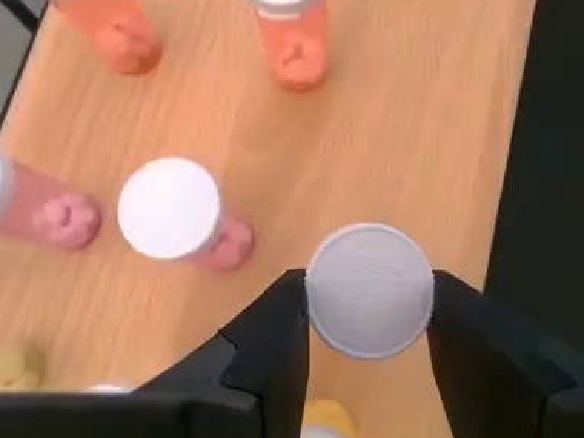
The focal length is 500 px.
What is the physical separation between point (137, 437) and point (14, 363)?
175 mm

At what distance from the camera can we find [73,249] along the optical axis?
0.626ft

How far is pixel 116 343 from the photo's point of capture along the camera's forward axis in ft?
0.609

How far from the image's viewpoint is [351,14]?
201mm

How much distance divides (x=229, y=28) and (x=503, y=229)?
0.462 feet

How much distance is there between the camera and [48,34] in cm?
21.1

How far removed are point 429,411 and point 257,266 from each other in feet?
0.263

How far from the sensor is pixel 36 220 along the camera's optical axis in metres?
0.162

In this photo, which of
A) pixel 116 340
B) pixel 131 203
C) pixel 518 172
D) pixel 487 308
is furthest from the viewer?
pixel 518 172

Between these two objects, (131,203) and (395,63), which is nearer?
(131,203)

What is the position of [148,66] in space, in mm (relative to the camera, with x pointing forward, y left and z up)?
(202, 57, 61)

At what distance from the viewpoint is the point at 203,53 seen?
20.4cm

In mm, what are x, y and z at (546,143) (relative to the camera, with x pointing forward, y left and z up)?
(209, -111, 33)

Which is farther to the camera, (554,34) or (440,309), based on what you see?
(554,34)

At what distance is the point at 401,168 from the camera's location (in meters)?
0.188

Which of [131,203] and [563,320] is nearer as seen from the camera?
[131,203]

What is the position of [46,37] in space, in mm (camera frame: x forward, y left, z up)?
(211, 101, 75)

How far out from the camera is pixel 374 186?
0.188m

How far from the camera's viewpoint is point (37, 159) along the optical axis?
0.660ft

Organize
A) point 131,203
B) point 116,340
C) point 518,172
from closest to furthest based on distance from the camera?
point 131,203, point 116,340, point 518,172

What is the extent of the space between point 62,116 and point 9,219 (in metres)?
0.071

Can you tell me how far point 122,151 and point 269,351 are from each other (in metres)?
0.150

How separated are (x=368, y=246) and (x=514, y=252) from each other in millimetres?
124
